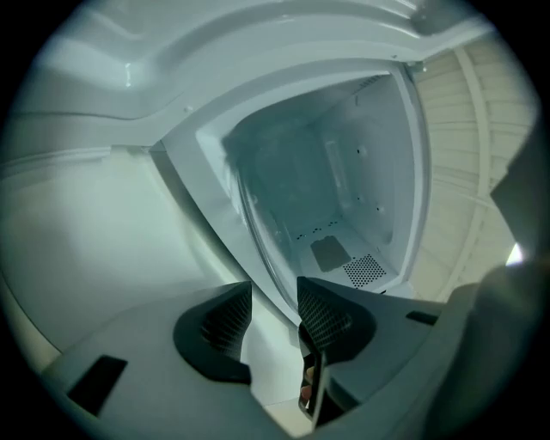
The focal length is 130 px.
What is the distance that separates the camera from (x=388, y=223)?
181mm

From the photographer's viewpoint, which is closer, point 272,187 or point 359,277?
point 359,277

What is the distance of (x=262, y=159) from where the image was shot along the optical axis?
0.301 meters

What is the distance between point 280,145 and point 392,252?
32.3 centimetres

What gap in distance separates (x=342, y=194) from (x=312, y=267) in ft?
0.675

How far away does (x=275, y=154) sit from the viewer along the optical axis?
0.978 feet

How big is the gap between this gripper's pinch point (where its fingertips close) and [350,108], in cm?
22.7

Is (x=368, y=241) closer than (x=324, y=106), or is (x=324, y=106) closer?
(x=324, y=106)

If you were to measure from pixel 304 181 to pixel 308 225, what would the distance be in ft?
0.450

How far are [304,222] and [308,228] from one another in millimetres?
23

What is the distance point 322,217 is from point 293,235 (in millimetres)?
106

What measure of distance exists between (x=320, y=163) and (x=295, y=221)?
17.8 cm

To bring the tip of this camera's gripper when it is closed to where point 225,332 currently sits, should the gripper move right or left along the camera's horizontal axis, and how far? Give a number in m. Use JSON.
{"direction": "left", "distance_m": 0.039}

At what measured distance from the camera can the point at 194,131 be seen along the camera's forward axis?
0.208 feet

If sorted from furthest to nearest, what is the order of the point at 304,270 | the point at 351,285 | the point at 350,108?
the point at 304,270, the point at 351,285, the point at 350,108

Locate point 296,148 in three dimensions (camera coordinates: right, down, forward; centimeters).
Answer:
(4.6, -17.3, 29.4)

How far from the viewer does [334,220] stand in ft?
1.221

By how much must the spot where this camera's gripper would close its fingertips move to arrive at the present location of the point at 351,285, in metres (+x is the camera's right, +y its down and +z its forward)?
(0.127, 0.069, 0.092)

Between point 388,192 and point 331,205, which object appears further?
point 331,205

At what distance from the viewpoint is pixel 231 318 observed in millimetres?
67

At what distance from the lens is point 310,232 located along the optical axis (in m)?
0.386

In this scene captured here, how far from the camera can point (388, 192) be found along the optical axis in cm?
15.7

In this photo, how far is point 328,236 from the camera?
33.7 centimetres

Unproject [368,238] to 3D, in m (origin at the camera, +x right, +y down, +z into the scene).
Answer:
(0.206, 0.045, 0.257)

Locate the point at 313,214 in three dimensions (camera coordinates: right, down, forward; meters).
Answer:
(0.107, -0.012, 0.379)

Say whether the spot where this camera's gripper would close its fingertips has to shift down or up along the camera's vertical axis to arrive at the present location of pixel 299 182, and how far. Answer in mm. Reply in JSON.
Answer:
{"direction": "up", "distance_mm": 149}

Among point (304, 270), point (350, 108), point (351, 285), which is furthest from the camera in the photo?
point (304, 270)
